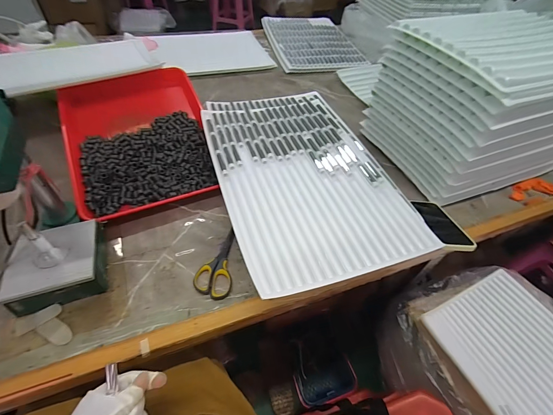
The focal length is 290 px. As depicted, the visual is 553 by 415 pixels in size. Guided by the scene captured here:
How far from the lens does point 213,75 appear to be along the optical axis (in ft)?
3.235

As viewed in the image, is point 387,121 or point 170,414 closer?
point 170,414

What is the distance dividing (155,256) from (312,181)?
1.077ft

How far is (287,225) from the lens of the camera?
492 millimetres

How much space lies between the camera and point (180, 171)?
624mm

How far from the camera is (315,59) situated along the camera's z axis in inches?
42.81

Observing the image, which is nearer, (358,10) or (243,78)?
(243,78)

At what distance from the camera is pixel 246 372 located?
1019 mm

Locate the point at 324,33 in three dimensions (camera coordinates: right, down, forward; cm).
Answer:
(21.2, -77.2, 126.1)

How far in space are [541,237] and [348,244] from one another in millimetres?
1322

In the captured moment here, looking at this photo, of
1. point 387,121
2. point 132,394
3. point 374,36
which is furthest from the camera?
point 374,36

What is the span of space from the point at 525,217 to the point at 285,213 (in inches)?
20.91

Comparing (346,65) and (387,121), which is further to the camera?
(346,65)

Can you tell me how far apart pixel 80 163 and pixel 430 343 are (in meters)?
0.867

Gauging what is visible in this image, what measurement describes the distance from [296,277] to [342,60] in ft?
3.200

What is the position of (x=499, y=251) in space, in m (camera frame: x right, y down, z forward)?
(1.112, 0.219, 1.424)

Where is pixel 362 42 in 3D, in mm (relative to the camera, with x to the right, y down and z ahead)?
(354, -682, 1175)

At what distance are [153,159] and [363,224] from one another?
46.5 cm

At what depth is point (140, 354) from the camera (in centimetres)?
39.4

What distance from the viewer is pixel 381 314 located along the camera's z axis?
2.984ft

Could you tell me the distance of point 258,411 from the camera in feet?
3.215

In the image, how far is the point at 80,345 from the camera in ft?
1.357

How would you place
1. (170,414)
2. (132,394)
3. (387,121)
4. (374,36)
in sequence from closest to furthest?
(132,394), (170,414), (387,121), (374,36)
